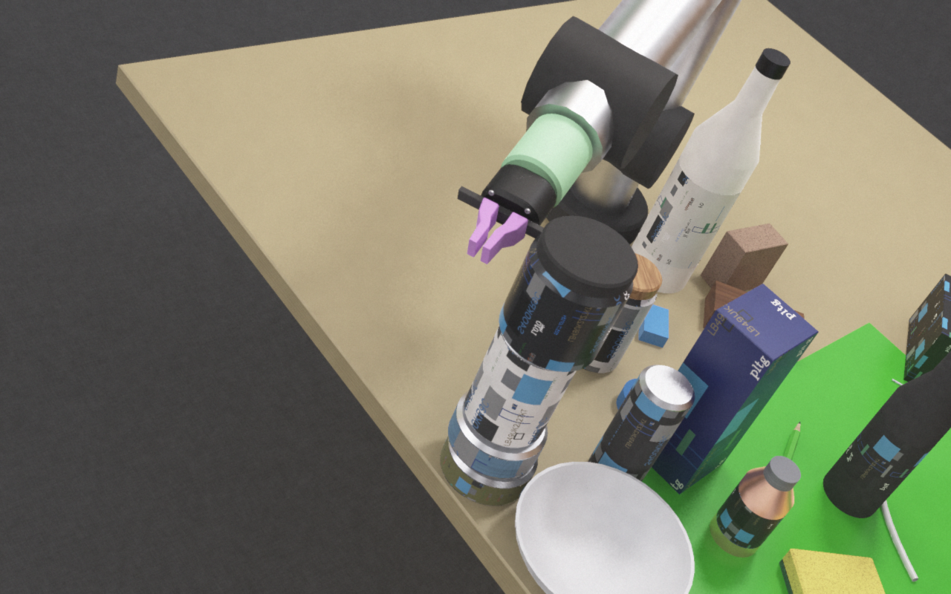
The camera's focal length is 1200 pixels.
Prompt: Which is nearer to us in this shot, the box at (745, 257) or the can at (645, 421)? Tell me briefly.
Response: Should be the can.

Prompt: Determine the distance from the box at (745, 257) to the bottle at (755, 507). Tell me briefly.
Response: Somewhere around 369 mm.

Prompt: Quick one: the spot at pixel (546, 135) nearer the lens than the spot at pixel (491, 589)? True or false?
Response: True.

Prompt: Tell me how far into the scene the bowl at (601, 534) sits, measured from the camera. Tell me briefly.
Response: That's 1089 mm.

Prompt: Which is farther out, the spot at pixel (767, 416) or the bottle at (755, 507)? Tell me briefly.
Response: My answer is the spot at pixel (767, 416).

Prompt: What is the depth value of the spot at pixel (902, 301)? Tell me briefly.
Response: 1513 mm or so.

